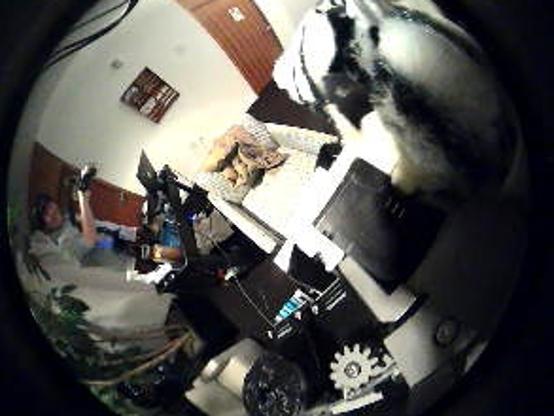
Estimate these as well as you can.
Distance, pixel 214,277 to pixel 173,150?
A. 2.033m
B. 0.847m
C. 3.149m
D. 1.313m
A
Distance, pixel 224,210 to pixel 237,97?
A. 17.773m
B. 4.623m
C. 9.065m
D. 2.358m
D
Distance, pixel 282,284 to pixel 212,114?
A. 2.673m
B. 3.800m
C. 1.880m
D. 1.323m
A
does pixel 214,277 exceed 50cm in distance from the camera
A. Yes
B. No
A
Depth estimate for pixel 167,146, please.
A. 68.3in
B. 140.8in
A
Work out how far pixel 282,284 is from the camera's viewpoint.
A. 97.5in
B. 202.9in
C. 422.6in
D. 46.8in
D
